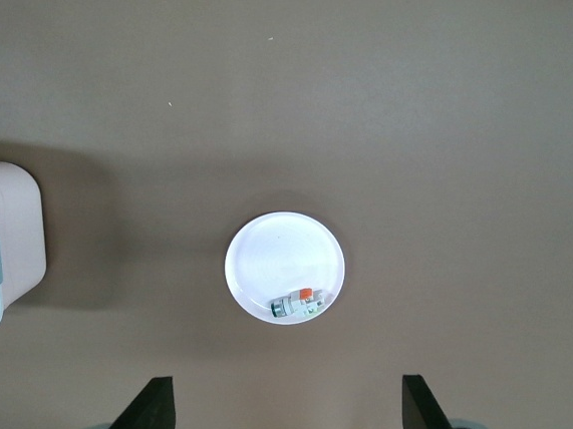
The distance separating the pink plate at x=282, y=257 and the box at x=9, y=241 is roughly 36.3 centimeters.
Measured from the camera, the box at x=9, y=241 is 49.6 centimeters away.
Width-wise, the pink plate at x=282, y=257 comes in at 18.2 centimeters.
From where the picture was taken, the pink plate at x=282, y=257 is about 60.9 centimeters away.
